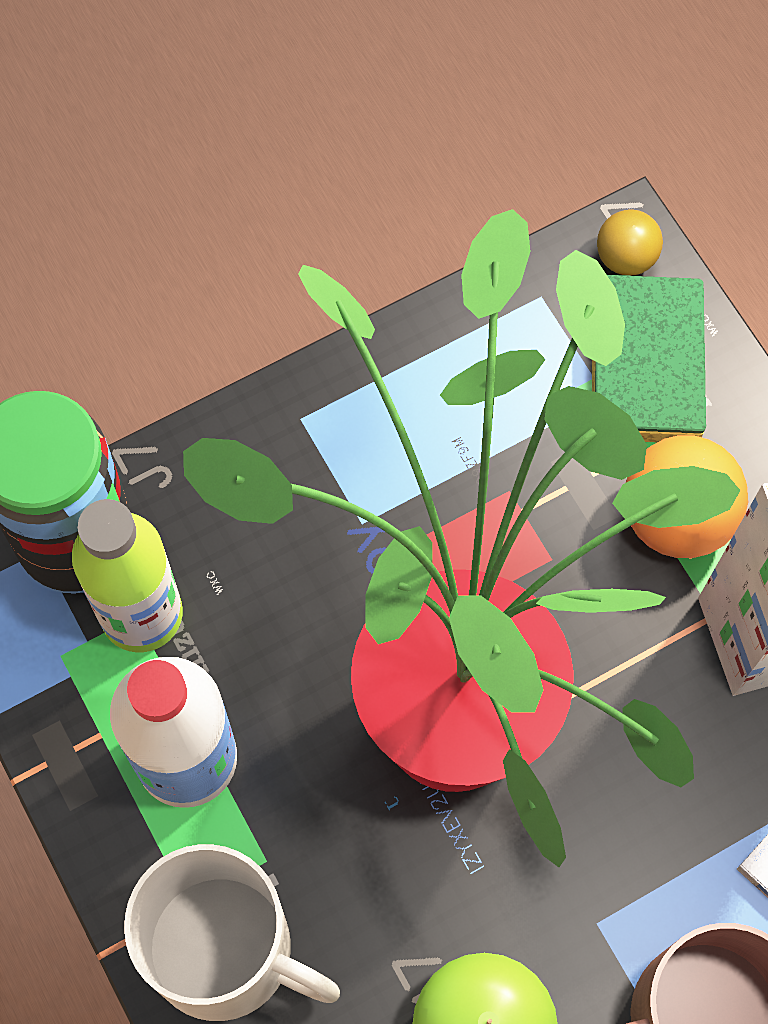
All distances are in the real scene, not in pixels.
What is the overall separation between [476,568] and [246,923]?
0.29 m

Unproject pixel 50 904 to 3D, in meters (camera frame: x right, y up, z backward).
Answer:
(-0.344, -0.405, -1.897)

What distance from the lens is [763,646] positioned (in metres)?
1.03

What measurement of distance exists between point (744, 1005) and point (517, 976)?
147 mm

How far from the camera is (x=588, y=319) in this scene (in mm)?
817

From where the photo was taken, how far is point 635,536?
1158mm

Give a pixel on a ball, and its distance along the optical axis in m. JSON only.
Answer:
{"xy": [629, 242], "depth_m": 1.183}

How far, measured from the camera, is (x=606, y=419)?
2.522ft

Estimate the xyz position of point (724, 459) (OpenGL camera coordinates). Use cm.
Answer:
(20.5, 3.2, -110.8)

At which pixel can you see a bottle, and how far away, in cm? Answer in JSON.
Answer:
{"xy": [126, 577], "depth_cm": 101.2}

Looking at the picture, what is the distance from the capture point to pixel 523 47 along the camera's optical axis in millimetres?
2253

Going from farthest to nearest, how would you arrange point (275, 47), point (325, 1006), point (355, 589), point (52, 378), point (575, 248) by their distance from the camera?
point (275, 47) > point (52, 378) > point (575, 248) > point (355, 589) > point (325, 1006)

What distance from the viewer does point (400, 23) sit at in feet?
7.43

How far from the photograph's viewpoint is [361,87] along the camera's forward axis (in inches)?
87.89

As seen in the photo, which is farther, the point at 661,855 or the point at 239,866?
the point at 661,855

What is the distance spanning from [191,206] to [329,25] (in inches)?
11.78

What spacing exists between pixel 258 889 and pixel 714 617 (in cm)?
31.8

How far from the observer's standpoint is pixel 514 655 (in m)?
0.81

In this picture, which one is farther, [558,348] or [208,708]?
[558,348]
